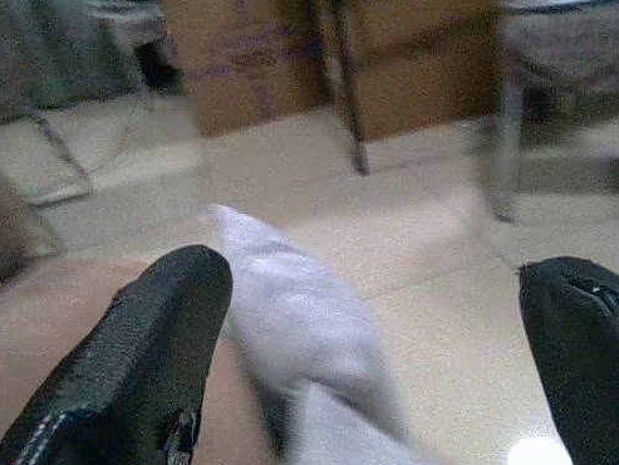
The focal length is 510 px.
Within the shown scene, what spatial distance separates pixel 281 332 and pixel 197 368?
350 mm

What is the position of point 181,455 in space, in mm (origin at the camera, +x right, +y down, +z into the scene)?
(-20, 35, 80)

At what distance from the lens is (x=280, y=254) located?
0.509 metres

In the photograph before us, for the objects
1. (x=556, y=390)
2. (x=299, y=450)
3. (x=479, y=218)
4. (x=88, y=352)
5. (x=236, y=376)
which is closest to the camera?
(x=88, y=352)

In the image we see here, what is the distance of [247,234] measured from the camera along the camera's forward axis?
0.541m

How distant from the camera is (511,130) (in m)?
0.977

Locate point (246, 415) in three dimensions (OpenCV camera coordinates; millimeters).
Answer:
(-46, 136, 382)

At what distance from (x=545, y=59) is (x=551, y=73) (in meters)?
0.026

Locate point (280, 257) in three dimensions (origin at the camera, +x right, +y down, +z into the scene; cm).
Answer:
(-2.8, 2.4, 50.4)

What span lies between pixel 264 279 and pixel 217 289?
38.5 centimetres

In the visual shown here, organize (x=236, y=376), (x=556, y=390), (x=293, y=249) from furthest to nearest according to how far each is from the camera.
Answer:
(x=293, y=249) → (x=236, y=376) → (x=556, y=390)

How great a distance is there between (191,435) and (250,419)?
0.317m

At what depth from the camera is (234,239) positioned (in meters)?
0.539

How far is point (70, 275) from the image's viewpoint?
54.1cm

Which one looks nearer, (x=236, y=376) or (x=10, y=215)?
(x=236, y=376)

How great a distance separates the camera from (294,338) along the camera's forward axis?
0.419m

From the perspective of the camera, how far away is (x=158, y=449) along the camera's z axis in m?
0.071

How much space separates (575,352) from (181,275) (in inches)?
2.48

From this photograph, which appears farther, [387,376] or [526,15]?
[526,15]

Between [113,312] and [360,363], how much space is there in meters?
0.325

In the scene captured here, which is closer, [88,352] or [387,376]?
[88,352]

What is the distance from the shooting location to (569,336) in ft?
0.261

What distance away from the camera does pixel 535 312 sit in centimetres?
9.3
